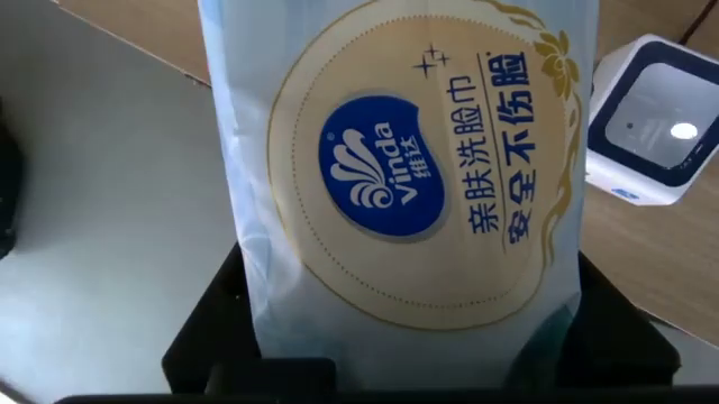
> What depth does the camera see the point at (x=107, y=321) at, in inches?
Looks like 48.1 inches.
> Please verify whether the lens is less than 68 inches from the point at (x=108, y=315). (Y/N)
Y
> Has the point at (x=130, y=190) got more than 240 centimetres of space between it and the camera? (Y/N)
N
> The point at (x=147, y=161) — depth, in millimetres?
1092 millimetres, roughly.
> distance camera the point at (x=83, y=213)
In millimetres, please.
Roughly 1158 millimetres from the viewpoint.
